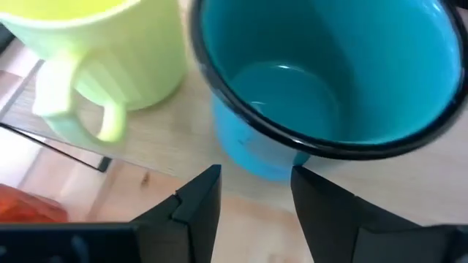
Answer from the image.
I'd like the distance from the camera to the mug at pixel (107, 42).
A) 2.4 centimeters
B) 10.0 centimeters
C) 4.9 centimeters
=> B) 10.0 centimeters
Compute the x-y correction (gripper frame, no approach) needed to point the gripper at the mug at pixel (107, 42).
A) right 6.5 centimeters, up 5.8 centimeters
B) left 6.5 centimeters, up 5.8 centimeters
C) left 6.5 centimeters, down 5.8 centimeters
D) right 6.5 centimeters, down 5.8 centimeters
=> B) left 6.5 centimeters, up 5.8 centimeters
